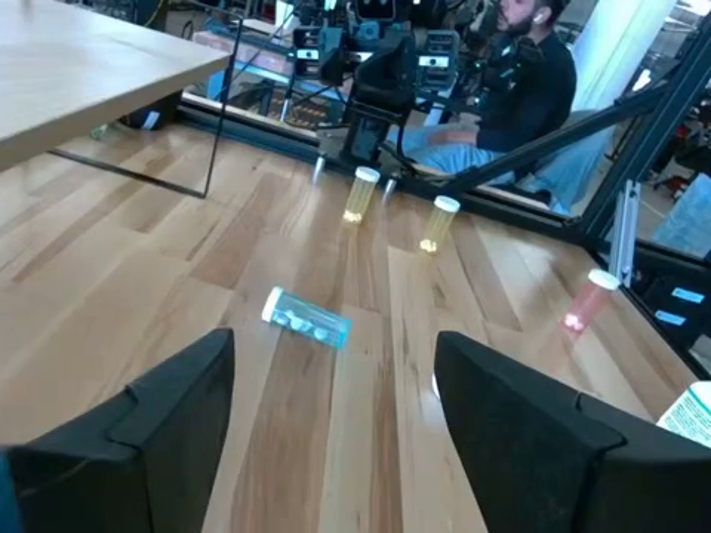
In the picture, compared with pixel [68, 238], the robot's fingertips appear lower.
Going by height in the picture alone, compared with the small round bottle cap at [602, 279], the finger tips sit lower.
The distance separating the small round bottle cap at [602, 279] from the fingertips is 445 mm.
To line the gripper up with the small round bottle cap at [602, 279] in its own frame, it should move 277 mm right and 108 mm down.
